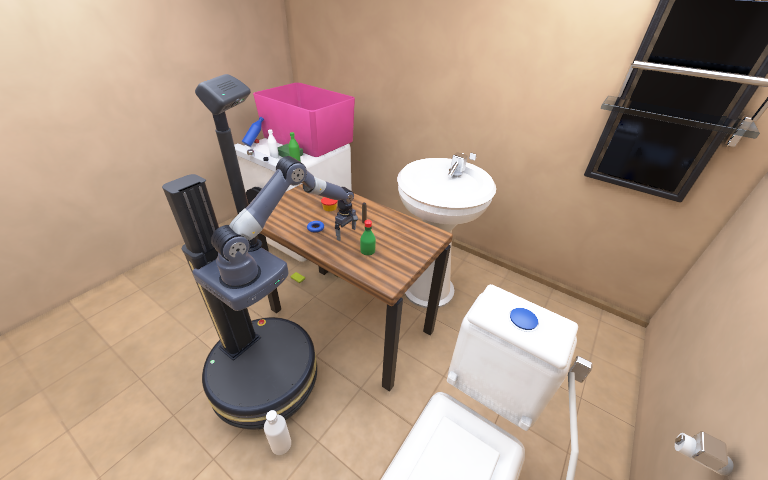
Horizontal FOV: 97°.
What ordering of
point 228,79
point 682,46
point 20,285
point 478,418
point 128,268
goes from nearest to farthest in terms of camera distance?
point 228,79, point 478,418, point 682,46, point 20,285, point 128,268

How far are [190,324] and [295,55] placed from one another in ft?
8.073

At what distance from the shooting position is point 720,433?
120.9cm

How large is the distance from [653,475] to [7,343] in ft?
11.923

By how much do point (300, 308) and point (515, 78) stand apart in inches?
83.42

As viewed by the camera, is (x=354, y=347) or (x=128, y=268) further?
(x=128, y=268)

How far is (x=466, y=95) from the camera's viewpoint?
2426mm

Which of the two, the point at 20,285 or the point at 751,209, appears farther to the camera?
the point at 20,285

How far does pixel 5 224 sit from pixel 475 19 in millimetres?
3096

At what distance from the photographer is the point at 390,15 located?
2461 millimetres

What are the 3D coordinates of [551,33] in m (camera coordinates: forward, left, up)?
(1.972, -0.962, 1.187)

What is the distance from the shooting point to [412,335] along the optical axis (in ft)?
7.638

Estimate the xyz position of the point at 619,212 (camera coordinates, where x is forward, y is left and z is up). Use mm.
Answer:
(2224, -1525, 178)

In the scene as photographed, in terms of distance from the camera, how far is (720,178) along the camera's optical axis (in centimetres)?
185.5

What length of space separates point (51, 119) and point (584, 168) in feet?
10.703

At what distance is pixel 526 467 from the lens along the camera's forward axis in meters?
1.724

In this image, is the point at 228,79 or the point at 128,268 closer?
the point at 228,79

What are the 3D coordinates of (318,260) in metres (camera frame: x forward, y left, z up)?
(1.689, 0.322, -0.101)

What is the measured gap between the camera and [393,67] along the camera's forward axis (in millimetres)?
2644

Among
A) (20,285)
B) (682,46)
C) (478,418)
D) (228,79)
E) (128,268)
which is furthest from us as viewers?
(128,268)

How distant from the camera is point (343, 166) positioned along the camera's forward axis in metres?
2.776

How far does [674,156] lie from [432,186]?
4.363 feet

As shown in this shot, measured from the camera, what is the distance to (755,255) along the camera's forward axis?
150.1cm
